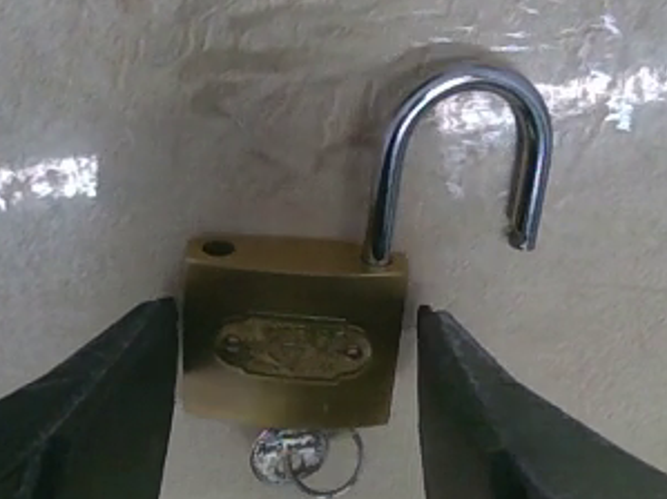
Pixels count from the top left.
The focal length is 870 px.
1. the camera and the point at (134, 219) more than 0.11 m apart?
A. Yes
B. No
A. Yes
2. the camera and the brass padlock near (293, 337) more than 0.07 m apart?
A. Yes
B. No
A. Yes
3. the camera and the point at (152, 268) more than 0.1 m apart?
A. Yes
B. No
A. Yes
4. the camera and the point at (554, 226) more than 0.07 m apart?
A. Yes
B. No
A. Yes
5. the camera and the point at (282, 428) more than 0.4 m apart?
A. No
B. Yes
A. No
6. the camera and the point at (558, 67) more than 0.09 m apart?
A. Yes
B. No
A. Yes
